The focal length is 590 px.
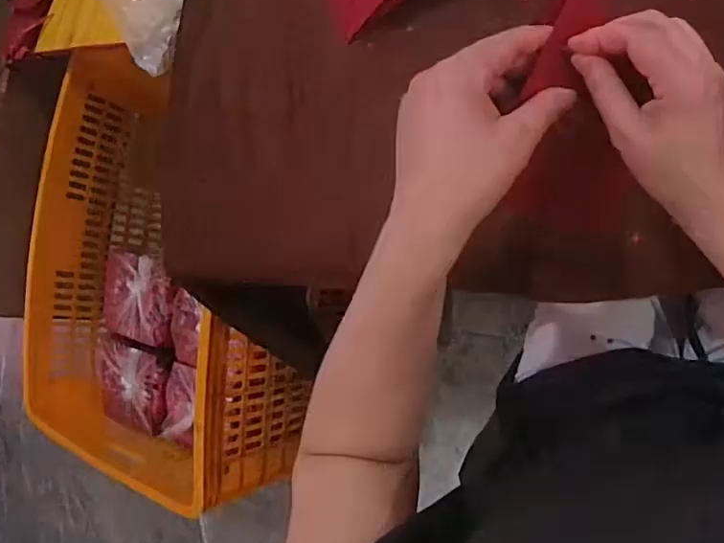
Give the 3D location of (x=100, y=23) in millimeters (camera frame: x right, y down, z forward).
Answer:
(-416, -334, 763)

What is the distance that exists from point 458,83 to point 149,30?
22.74 inches

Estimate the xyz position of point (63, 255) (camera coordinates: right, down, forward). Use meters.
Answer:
(-0.555, -0.009, 0.976)

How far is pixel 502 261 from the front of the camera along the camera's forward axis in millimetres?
486

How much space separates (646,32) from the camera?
0.273 meters

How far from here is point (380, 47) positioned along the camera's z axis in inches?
20.14

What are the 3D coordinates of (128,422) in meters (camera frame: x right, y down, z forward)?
(-0.428, 0.267, 0.962)

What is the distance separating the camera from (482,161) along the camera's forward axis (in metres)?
0.291

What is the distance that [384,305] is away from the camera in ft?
1.079

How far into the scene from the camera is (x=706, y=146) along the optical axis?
26.4cm

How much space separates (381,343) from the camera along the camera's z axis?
1.117 ft

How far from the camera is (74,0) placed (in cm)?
82.3

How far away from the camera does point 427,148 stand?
295mm
